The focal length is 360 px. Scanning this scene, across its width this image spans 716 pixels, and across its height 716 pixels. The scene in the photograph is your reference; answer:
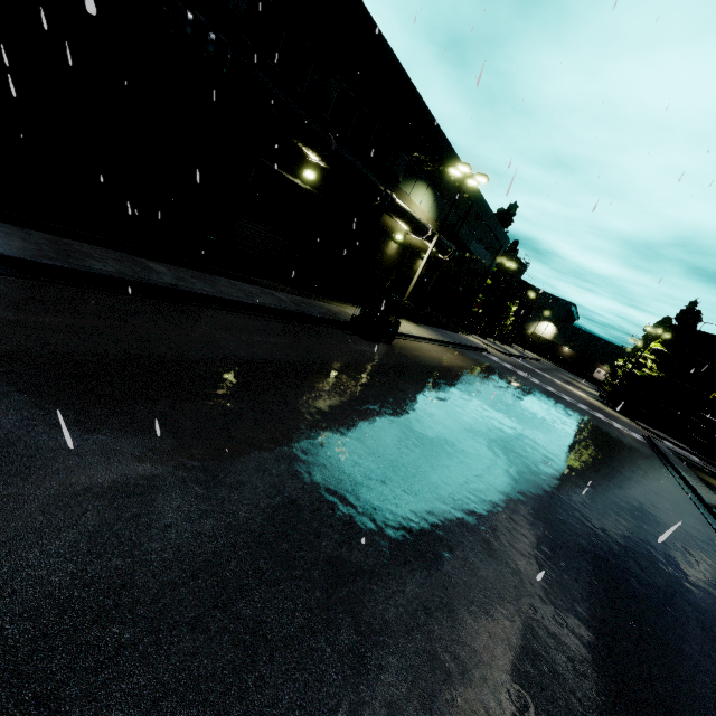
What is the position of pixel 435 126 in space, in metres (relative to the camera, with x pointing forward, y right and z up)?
(19.53, 4.24, 12.60)

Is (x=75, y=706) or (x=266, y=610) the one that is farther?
(x=266, y=610)

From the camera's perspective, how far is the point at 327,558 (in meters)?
3.99

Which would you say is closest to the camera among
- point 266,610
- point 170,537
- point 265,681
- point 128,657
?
point 128,657

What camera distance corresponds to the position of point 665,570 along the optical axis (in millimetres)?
7762

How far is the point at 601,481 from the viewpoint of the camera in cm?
1191

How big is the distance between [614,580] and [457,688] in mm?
4897

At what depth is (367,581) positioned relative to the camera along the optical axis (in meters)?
3.96

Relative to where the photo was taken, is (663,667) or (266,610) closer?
(266,610)

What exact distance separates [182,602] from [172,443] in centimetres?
208

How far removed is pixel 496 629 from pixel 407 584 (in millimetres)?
1142

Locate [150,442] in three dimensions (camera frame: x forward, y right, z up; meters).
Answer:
(4.40, -2.55, -1.04)

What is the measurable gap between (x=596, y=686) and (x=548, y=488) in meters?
5.52

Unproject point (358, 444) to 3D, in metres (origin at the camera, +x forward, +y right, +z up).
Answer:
(6.73, 0.01, -1.63)

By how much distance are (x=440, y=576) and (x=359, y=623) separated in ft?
4.89

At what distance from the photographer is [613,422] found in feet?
100

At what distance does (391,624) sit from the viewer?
3604mm

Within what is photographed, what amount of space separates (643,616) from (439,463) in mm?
3906

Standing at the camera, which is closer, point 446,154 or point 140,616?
point 140,616

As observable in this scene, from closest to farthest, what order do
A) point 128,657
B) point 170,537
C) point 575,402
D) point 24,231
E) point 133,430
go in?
point 128,657 → point 170,537 → point 133,430 → point 24,231 → point 575,402

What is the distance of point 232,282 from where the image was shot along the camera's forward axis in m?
13.1

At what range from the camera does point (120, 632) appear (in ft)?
8.45

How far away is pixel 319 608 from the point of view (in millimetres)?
3424
